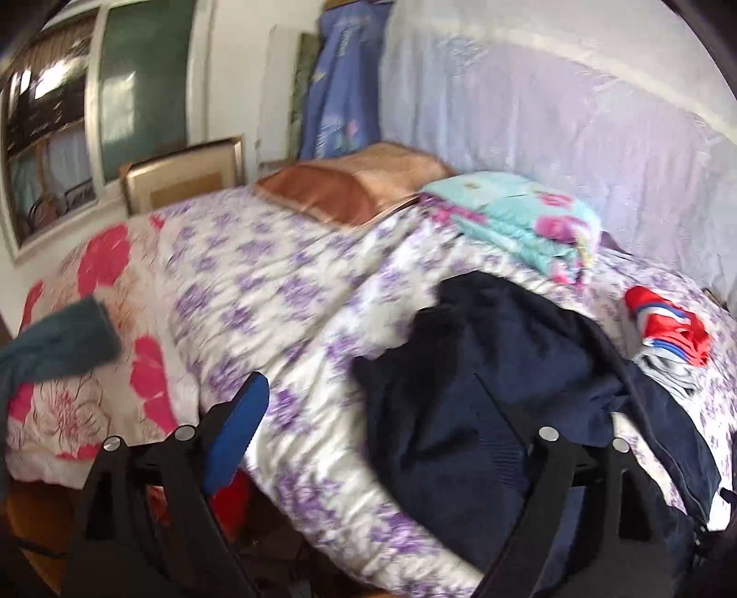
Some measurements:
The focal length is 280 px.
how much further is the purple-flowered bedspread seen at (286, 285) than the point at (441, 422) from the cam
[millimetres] 182
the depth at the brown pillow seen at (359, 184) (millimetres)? 604
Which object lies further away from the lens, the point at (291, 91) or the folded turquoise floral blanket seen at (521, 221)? point at (291, 91)
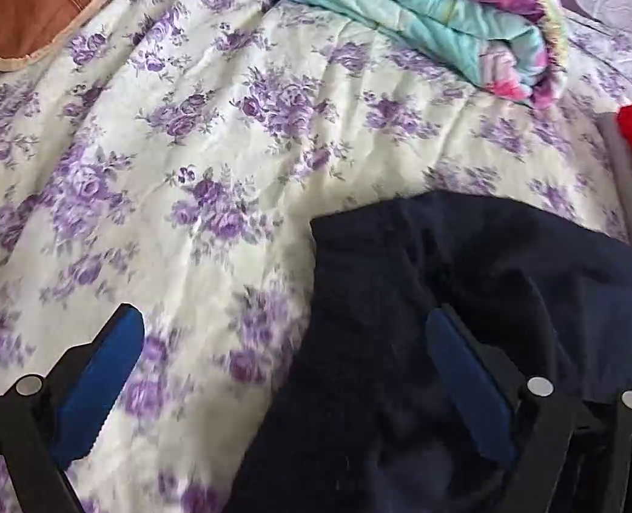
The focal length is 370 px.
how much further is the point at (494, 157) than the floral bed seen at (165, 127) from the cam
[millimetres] 43
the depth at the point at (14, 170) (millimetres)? 183
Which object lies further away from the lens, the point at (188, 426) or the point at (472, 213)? point at (472, 213)
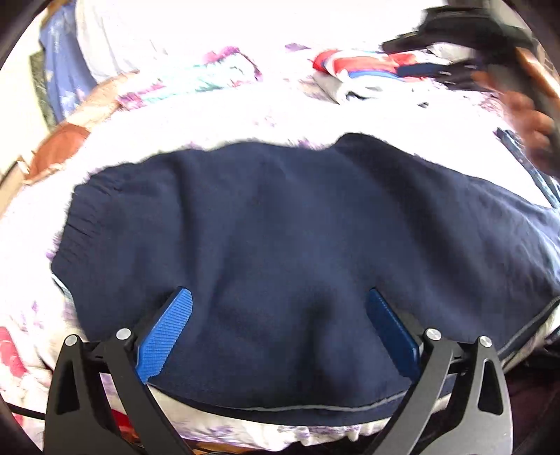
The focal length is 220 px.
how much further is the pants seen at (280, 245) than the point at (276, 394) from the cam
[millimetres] 50
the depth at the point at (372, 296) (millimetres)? 99
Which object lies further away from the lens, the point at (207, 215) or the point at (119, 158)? point at (119, 158)
